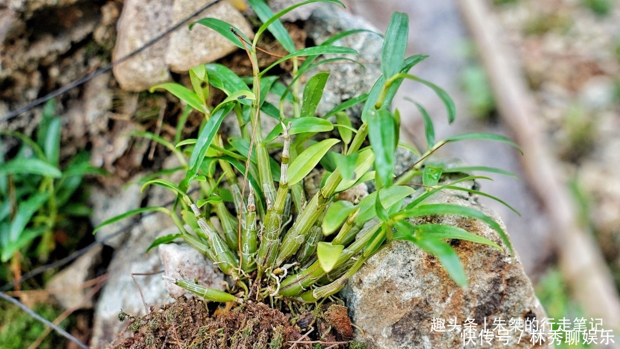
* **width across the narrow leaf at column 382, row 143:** 0.012m
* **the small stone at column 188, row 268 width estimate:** 0.034m
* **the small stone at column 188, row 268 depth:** 0.353m
